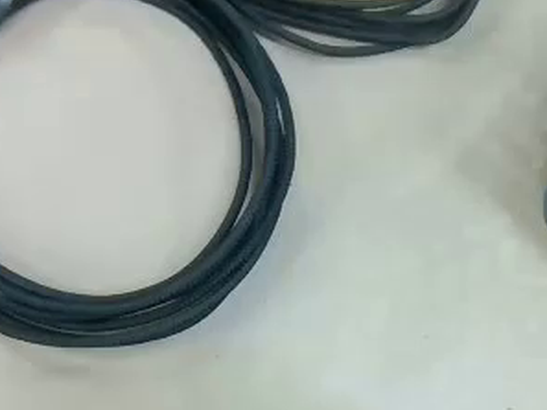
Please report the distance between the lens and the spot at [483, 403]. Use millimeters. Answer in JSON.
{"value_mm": 250}

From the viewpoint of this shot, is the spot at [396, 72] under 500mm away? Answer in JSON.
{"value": true}

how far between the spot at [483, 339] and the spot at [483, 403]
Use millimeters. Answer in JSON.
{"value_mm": 26}

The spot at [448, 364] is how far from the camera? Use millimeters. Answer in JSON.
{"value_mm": 253}

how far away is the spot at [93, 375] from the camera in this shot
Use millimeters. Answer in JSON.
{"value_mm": 240}

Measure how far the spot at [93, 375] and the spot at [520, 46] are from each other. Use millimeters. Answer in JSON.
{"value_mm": 238}

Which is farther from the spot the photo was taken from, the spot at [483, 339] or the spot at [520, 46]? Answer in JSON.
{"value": "spot at [520, 46]"}

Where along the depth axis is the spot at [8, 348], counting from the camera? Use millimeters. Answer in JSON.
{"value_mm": 240}

